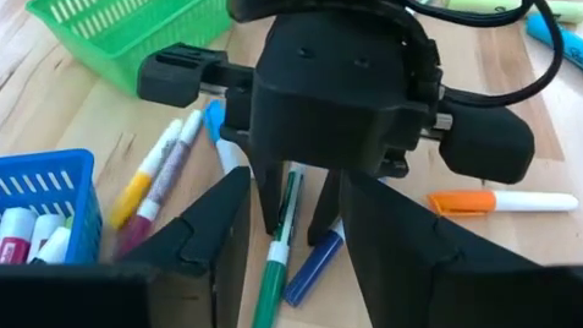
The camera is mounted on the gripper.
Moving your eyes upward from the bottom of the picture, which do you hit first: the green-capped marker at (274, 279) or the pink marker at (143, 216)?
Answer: The green-capped marker
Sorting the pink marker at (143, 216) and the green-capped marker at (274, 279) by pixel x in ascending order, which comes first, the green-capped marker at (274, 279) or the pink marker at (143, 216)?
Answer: The pink marker
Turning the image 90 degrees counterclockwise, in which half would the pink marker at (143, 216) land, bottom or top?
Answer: Bottom
